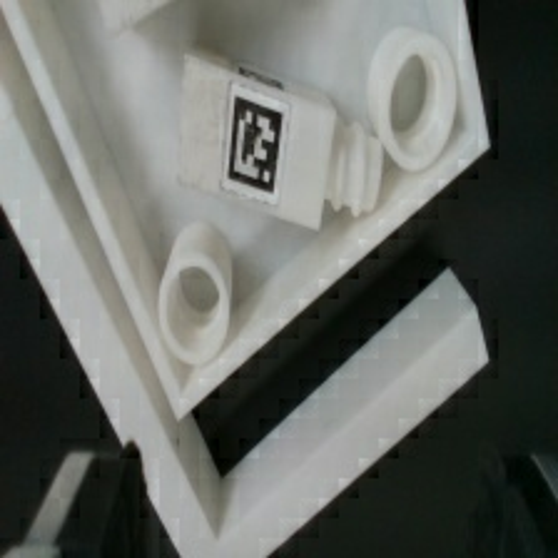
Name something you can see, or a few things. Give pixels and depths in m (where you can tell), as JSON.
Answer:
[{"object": "leg", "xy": [270, 145], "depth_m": 0.168}, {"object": "panel", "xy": [75, 225], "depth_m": 0.179}, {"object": "raised ring", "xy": [412, 100]}, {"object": "white bar", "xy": [349, 374], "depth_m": 0.226}]

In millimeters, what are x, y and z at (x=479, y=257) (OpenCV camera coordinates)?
(112, -5, 225)

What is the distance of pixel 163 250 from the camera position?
0.206 m

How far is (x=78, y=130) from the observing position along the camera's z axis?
0.172 meters

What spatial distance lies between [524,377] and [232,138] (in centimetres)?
20.2

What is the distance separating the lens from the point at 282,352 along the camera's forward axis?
227 millimetres

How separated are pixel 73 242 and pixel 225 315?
7.0 centimetres

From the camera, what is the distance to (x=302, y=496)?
21.6cm

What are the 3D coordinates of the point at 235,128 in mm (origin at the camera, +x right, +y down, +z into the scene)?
(-20, -35, 166)

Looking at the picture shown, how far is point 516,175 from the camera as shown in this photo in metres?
0.216

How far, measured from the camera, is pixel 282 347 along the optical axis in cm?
22.7

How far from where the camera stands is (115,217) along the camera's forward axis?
18.3cm

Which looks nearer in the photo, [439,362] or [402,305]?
[439,362]

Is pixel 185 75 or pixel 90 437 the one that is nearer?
pixel 185 75

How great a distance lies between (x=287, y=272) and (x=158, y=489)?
0.094 metres

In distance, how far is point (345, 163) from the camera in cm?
17.8

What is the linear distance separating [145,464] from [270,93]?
0.409 feet

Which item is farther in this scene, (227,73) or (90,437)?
(90,437)
